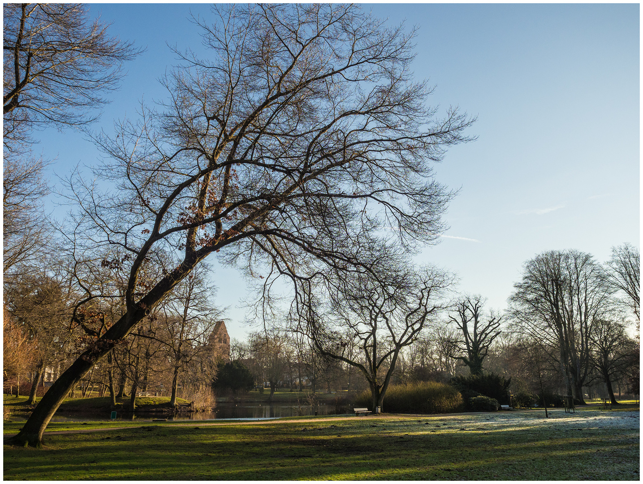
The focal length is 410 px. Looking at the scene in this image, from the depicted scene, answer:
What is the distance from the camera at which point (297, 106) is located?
386 inches

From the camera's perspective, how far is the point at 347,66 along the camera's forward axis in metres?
9.98

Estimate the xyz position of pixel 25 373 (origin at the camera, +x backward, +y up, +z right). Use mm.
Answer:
(-28641, -9112, -20420)

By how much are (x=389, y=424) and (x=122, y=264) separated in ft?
36.5

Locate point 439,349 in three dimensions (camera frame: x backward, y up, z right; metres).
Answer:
(-38.94, -10.12, 11.06)

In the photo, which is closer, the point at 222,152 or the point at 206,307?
the point at 222,152

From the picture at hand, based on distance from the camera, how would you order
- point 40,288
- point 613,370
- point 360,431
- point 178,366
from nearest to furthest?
1. point 360,431
2. point 178,366
3. point 40,288
4. point 613,370

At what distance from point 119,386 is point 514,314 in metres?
30.0

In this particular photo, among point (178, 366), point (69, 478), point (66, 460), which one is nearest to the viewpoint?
point (69, 478)

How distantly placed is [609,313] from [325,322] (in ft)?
106

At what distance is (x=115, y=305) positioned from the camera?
12.1 metres

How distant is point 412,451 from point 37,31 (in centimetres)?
1135

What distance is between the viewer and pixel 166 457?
8.00 meters

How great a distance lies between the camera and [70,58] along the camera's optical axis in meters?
8.38

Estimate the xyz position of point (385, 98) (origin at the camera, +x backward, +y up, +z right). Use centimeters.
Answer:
(-986, 340, 151)

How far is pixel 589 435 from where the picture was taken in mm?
11117

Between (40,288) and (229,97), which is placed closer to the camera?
(229,97)

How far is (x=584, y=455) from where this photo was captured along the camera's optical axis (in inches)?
321

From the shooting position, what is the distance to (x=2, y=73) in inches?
274

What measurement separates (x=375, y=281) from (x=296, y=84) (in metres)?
4.98

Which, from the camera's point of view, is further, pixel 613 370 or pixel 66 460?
pixel 613 370

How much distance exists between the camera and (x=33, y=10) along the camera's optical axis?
7805 mm

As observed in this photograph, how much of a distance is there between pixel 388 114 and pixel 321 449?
8.06 metres
